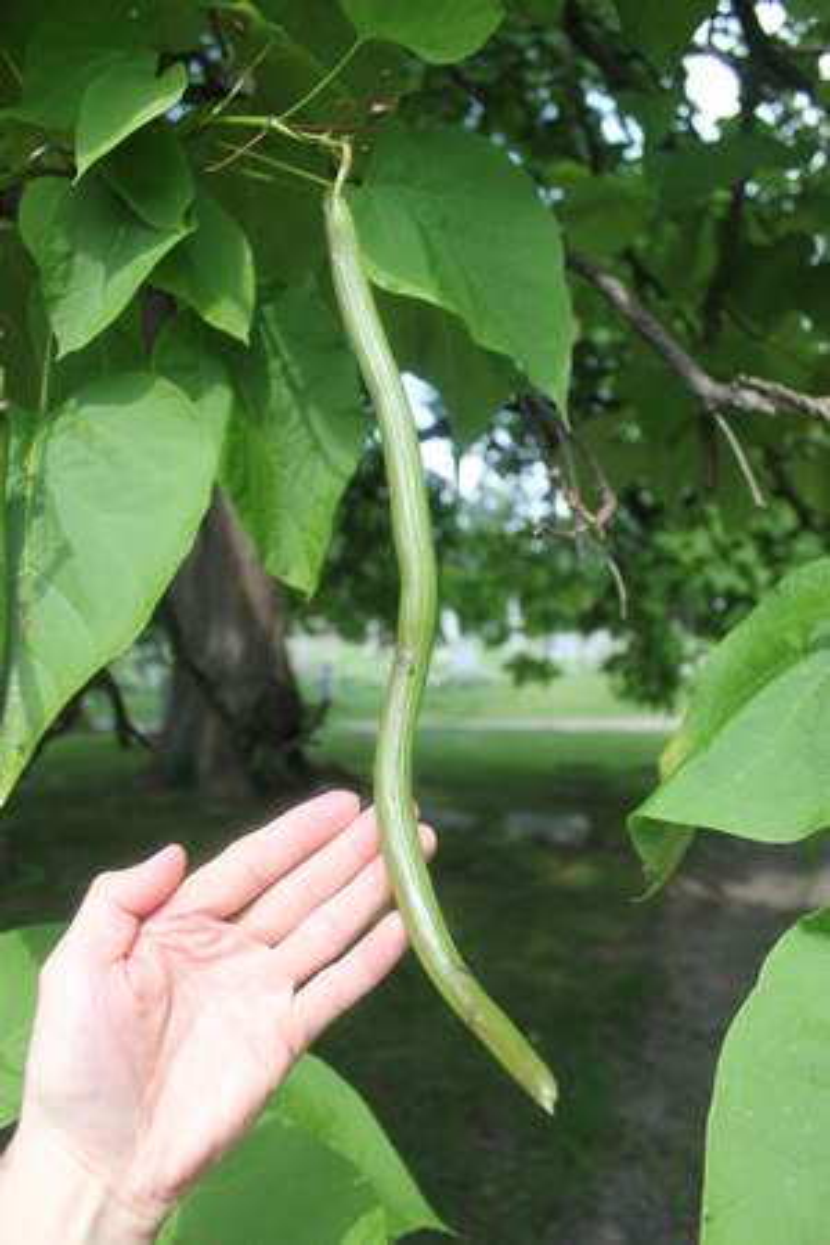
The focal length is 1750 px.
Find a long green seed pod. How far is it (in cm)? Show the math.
Pixel: (410, 662)
Edges: (344, 156), (551, 1110)
Size in the image = sqrt((551 - 344)^2 + (1110 - 156)^2) = 976 px
Physical size: about 37.7 cm
Distance from the camera = focal length * physical size / size in the image = 1750 * 37.7 / 976 = 67.6 cm
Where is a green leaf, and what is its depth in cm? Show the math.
Pixel: (278, 421)
Edges: (261, 297), (314, 587)
Size in the image = sqrt((314 - 261)^2 + (587 - 297)^2) = 295 px
Physical size: about 13.2 cm
Distance from the camera = focal length * physical size / size in the image = 1750 * 13.2 / 295 = 78.3 cm
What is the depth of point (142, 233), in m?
0.714
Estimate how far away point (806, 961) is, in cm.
64.6
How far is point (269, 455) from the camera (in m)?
0.779
